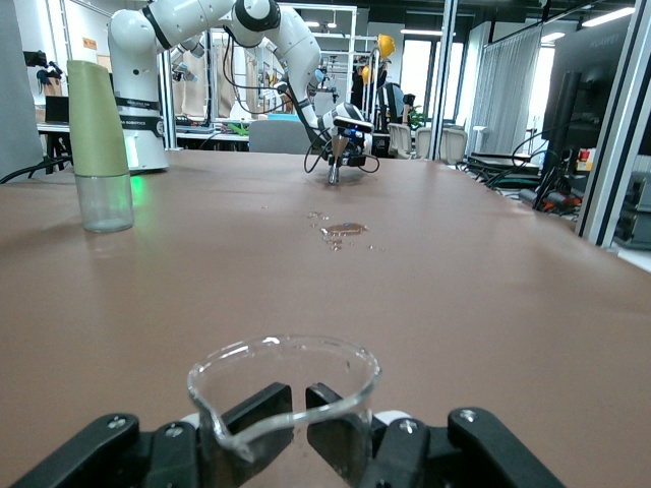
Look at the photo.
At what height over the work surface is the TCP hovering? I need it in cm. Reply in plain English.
The tool tip's height over the work surface is 7.9 cm.

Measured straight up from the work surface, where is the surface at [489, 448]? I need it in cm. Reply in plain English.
The surface at [489, 448] is 11.7 cm above the work surface.

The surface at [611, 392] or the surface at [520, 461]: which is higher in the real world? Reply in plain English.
The one that's higher is the surface at [520, 461].

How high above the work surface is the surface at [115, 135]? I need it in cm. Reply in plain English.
The surface at [115, 135] is 14.1 cm above the work surface.

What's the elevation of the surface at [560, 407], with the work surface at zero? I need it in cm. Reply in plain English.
Relative to the work surface, the height of the surface at [560, 407] is 0.0 cm.

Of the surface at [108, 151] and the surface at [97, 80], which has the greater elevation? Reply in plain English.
The one that's higher is the surface at [97, 80].

